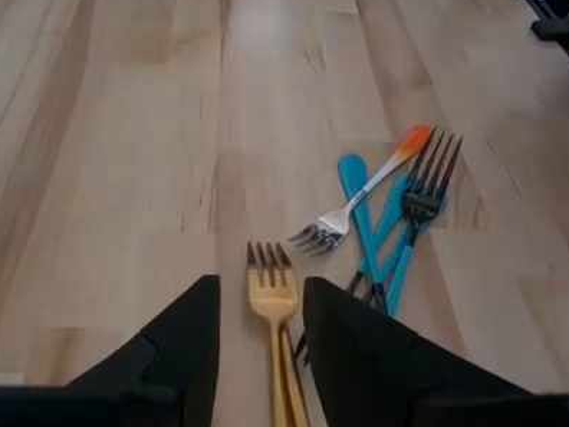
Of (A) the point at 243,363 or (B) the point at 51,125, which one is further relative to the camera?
(B) the point at 51,125

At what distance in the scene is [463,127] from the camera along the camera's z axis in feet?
1.28

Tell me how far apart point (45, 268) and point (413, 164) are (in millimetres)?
260

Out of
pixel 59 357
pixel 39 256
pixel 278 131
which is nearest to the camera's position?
pixel 59 357

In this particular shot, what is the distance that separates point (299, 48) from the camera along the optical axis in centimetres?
42.9

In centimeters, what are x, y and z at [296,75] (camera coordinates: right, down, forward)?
(0.9, -11.8, 40.3)

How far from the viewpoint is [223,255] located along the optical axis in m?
0.28

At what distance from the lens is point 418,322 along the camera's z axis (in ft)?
0.89

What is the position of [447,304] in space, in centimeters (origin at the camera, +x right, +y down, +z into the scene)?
(9.4, 5.3, 28.3)

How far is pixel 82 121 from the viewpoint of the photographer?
330 millimetres

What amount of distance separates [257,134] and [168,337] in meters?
0.29

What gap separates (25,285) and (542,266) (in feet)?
1.03

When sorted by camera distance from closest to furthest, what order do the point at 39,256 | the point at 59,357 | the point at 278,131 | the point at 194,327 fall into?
the point at 194,327
the point at 59,357
the point at 39,256
the point at 278,131

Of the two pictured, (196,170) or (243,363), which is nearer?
(243,363)

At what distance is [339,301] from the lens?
0.09m

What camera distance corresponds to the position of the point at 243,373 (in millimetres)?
236

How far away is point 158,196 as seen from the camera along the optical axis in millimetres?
299

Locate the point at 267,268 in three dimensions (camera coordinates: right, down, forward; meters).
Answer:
(-0.010, 0.031, 0.262)

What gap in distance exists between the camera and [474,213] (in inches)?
13.09

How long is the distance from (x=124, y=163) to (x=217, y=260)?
101 millimetres

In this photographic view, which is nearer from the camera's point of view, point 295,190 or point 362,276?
point 362,276

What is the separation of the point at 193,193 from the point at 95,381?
251 mm

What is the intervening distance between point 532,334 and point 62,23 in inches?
17.17
